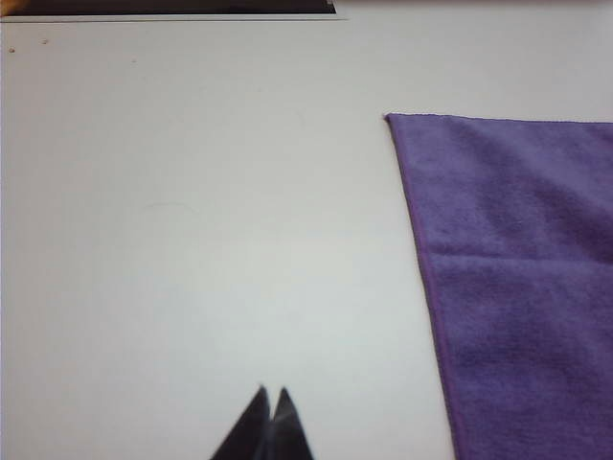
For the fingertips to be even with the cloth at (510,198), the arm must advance 18.2 cm.
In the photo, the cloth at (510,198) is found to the right of the gripper.
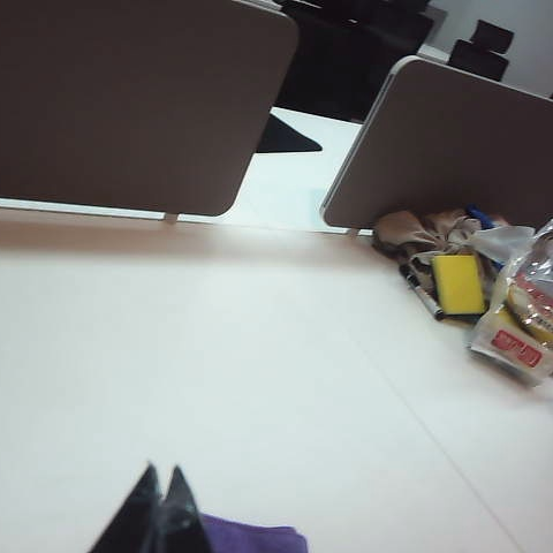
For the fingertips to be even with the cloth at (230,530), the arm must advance 22.5 cm.
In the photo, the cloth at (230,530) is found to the right of the gripper.
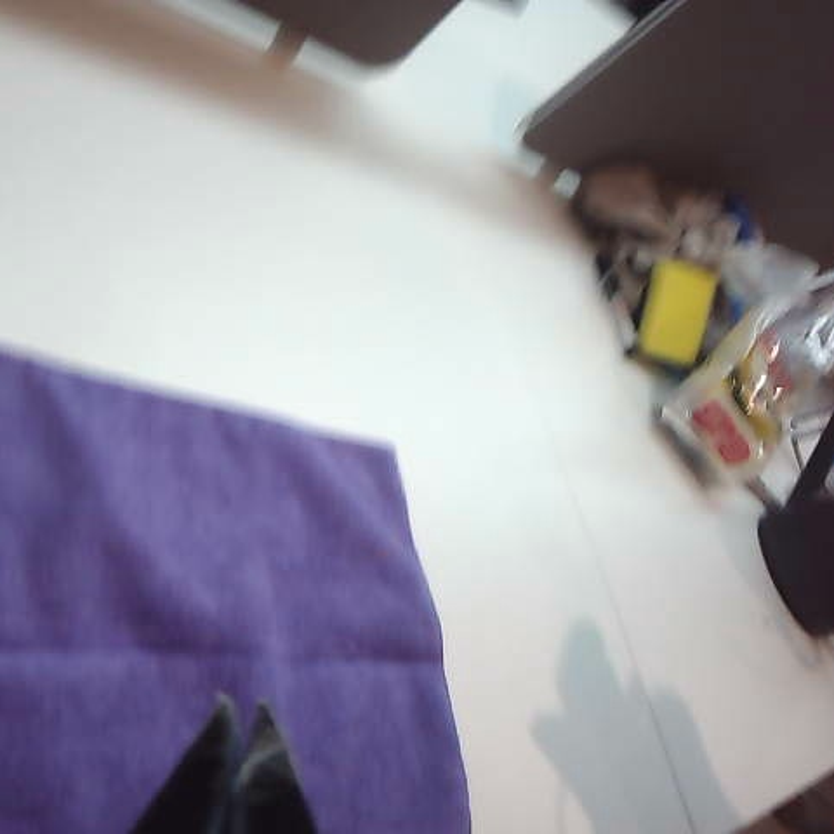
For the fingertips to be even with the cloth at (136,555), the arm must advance 23.4 cm.
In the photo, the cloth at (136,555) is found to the left of the gripper.
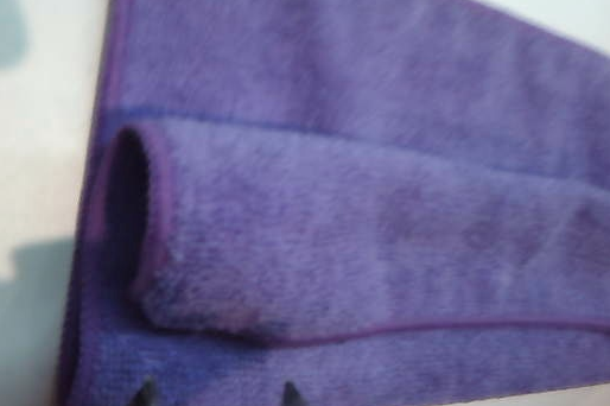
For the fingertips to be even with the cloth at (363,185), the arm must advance 6.9 cm.
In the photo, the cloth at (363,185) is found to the right of the gripper.
